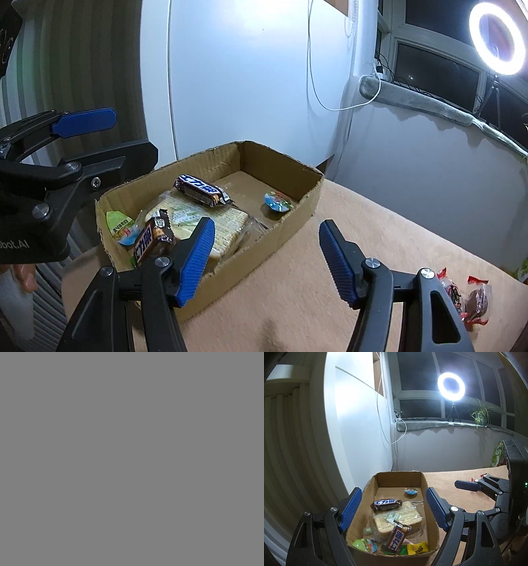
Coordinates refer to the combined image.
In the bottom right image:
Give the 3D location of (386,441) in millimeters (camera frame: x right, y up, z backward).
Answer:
(-49, 122, -604)

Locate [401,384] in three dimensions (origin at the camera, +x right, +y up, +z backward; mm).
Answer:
(114, 1140, -1164)

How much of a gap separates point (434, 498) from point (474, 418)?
89.4 centimetres

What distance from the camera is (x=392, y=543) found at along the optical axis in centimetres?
14.5

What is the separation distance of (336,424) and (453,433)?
32.48 inches

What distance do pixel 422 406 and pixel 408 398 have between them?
0.786 feet

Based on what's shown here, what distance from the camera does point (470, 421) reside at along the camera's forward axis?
1.236 m

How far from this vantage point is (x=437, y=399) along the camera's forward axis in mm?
1202

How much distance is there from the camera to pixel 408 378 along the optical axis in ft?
3.638

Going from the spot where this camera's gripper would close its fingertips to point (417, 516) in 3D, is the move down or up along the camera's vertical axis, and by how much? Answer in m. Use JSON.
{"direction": "down", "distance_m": 0.089}

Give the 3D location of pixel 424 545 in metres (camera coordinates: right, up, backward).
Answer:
(0.060, -0.169, -0.144)

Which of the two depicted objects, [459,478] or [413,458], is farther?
[413,458]

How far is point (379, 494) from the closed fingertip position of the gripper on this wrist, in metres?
0.214

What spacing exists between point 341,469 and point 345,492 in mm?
52

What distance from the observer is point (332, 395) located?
128mm

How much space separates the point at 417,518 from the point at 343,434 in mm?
238

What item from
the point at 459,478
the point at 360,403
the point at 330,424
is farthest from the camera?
the point at 459,478

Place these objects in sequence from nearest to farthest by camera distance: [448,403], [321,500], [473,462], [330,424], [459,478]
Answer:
[330,424], [321,500], [459,478], [473,462], [448,403]

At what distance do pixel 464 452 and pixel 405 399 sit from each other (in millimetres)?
1100

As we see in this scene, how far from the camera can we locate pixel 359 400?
0.249 m

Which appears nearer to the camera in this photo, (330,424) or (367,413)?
(330,424)

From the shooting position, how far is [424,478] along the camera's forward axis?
0.961 feet

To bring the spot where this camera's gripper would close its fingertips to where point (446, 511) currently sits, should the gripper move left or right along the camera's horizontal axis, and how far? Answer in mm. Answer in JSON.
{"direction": "right", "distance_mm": 44}

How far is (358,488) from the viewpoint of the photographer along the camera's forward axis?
109 millimetres

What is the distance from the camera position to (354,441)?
235mm

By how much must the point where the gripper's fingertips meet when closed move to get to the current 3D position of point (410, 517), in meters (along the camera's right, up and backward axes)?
(0.036, -0.088, -0.068)

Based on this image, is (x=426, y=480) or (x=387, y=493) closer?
(x=387, y=493)
